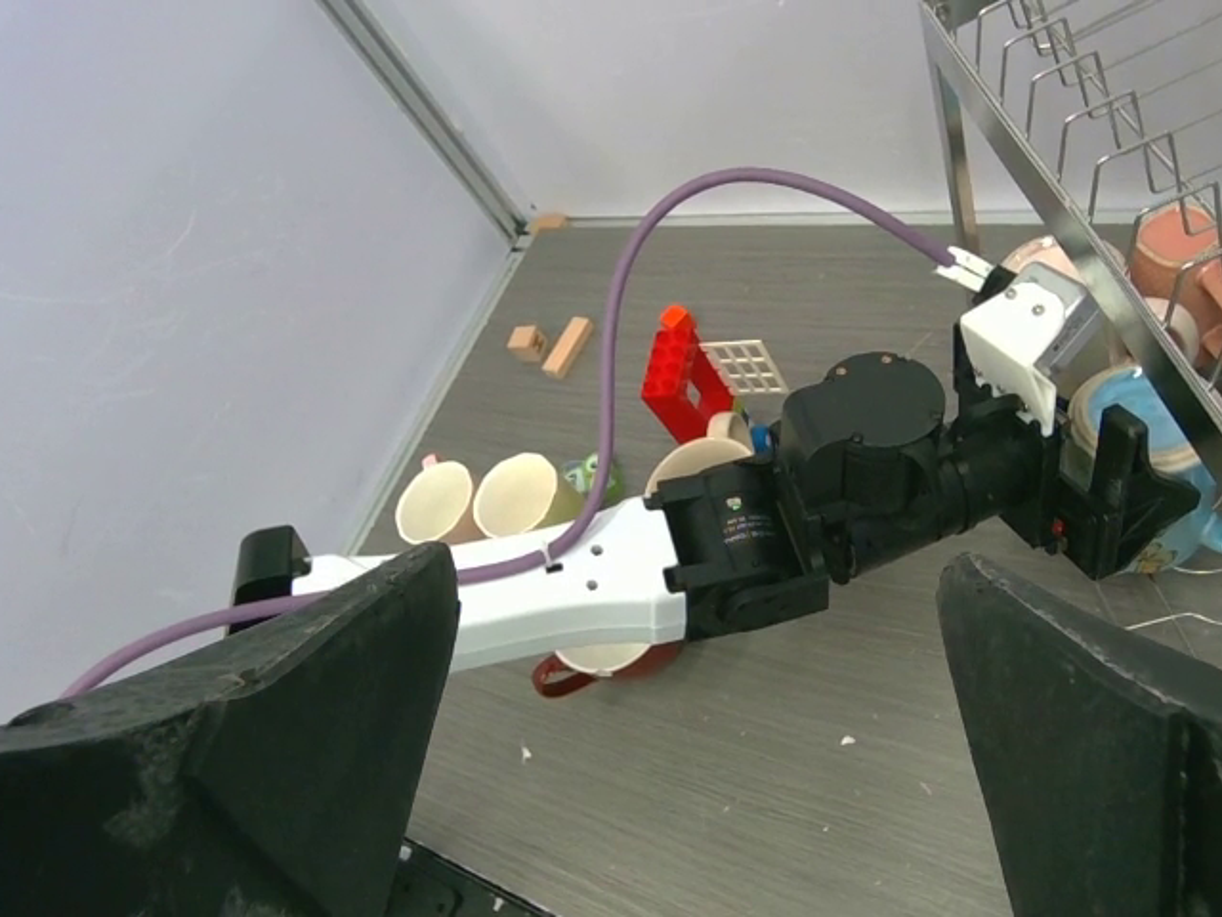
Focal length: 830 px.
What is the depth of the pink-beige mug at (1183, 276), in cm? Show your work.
Real size ≈ 10.9 cm
Edges: (1155, 210), (1218, 355)
Size in pixels = √((1218 − 1155)² + (355 − 210)²) = 158 px
Depth = focal length × real size / size in pixels = 830 × 10.9 / 158 = 57.3 cm
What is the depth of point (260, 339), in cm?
87.5
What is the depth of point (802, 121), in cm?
82.3
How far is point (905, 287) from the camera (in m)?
0.806
